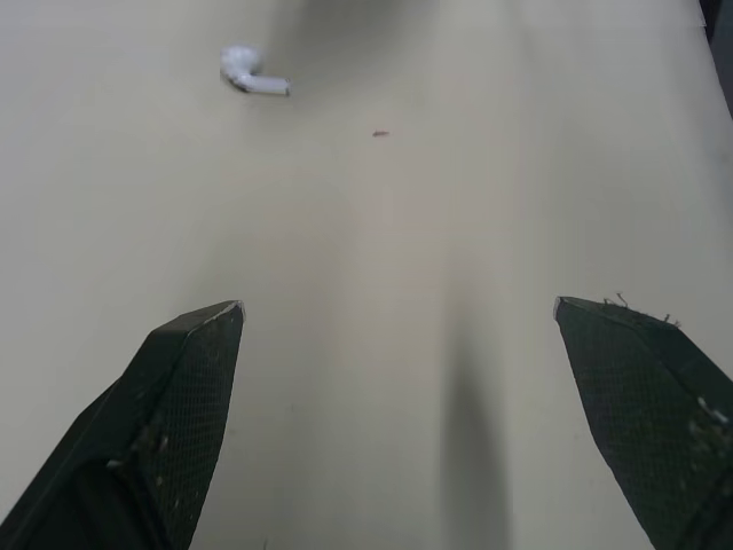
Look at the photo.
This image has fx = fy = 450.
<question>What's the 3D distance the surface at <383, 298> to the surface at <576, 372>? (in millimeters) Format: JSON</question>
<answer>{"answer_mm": 66}</answer>
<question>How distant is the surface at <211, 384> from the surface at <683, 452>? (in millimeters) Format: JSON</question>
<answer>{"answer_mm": 75}</answer>
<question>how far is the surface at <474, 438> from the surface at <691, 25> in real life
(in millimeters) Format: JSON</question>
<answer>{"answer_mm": 248}</answer>
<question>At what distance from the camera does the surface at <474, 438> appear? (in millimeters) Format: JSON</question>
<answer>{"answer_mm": 123}</answer>
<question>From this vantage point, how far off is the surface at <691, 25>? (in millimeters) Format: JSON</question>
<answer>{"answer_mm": 229}</answer>
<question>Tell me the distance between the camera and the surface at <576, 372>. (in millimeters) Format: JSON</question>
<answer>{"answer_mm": 93}</answer>
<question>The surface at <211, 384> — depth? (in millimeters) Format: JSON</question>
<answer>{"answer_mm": 80}</answer>
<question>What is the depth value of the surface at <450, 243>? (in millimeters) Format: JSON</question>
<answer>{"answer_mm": 155}</answer>
